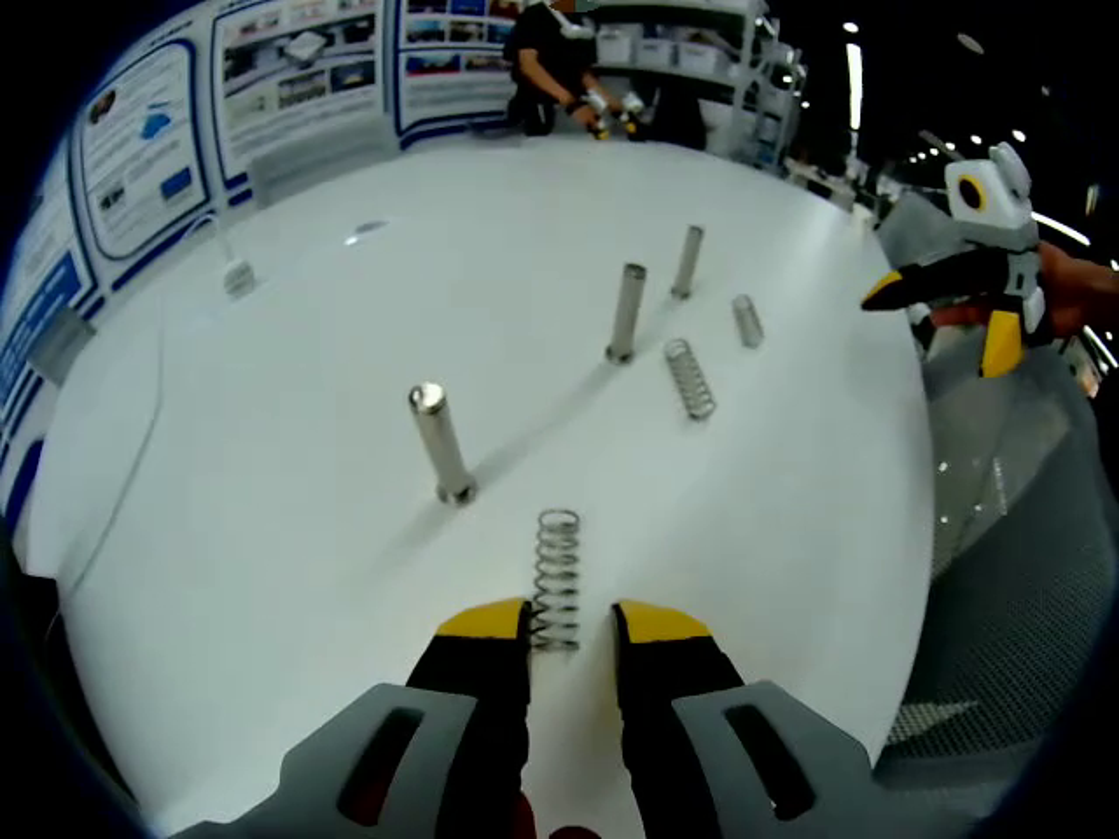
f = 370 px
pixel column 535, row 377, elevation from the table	0 mm
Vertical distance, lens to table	136 mm
